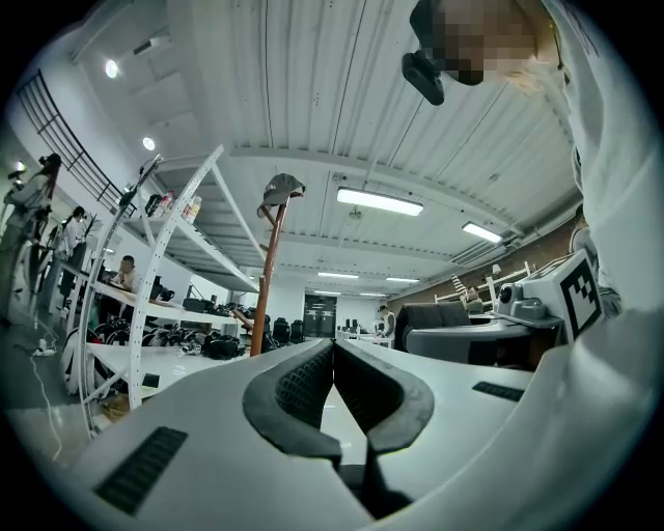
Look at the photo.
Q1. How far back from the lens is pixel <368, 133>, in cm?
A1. 139.0 centimeters

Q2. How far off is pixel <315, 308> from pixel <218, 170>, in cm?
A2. 493.2 centimeters

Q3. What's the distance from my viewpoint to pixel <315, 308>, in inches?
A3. 206.1 inches

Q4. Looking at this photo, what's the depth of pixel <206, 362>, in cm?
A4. 93.9 centimeters

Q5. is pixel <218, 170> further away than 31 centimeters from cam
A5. yes

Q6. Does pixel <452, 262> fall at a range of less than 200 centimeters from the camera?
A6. no

